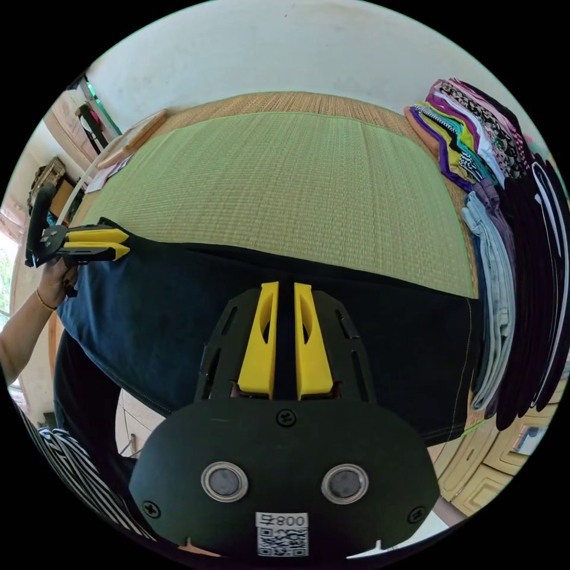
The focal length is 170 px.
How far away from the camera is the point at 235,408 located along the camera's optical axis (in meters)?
0.046

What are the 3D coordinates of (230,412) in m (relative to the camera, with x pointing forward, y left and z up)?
(0.044, 0.019, -0.041)

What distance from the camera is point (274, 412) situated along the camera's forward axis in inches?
1.79

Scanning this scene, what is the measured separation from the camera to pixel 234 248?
16.0cm

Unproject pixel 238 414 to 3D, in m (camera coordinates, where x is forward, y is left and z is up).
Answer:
(0.044, 0.016, -0.041)

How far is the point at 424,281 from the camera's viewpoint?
0.145 meters

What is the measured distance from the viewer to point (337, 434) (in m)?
0.039

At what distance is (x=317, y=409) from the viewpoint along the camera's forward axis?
4.6cm

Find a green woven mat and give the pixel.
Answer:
[285,178]

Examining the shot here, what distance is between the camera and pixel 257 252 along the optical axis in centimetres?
15.8

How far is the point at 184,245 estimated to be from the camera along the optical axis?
0.165 m
